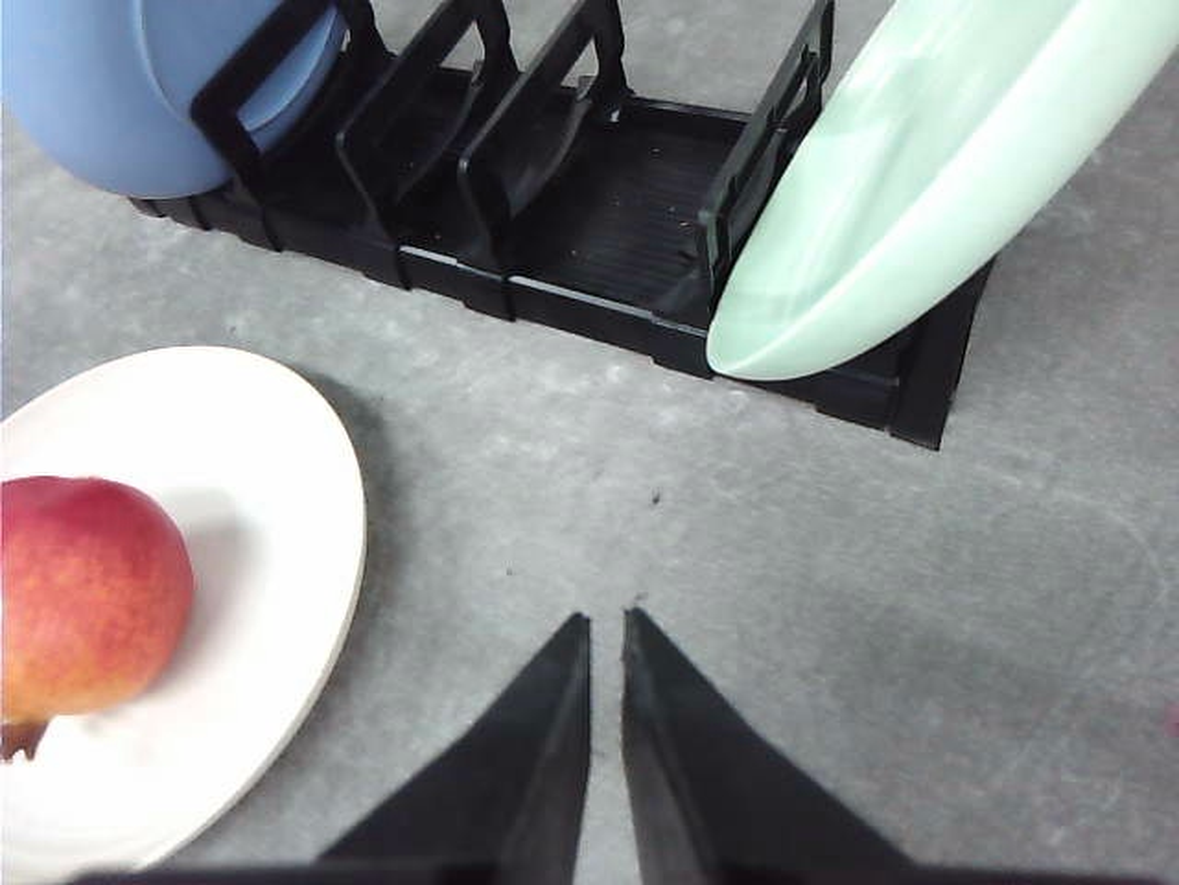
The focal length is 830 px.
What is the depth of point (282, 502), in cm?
30.8
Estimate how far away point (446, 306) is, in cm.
34.8
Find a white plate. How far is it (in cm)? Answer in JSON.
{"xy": [218, 432], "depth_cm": 33.9}
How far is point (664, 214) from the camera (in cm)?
33.4
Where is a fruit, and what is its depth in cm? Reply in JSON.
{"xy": [96, 557], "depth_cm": 24.1}
